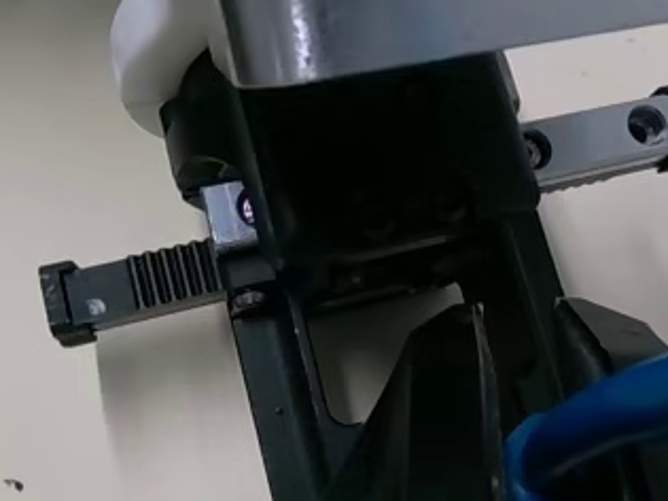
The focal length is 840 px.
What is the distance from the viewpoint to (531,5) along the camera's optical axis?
0.221 feet

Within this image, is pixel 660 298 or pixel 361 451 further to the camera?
pixel 660 298

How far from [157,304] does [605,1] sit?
0.083m

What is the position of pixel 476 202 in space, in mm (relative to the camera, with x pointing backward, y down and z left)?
(-109, -6, -19)

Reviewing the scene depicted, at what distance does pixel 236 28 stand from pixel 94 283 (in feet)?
0.230

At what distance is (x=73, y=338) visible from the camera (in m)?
0.132

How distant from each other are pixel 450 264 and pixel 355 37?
0.056 m

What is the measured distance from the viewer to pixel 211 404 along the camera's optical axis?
14.8 cm

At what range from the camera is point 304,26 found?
2.62 inches

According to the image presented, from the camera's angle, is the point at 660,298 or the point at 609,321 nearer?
the point at 609,321

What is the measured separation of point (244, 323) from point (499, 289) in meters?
0.035

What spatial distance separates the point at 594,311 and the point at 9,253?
0.370ft

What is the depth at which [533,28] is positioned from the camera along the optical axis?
68mm

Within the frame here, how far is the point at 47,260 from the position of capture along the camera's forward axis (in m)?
0.161

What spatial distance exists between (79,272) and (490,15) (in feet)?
0.271

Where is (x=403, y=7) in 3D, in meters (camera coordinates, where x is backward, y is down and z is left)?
(-0.067, -0.019, -0.006)

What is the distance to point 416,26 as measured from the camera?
0.067 m

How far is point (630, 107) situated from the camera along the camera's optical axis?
12.7 centimetres

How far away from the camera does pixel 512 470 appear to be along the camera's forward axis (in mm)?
78

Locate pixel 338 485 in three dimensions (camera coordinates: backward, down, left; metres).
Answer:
(-0.071, 0.020, 0.000)
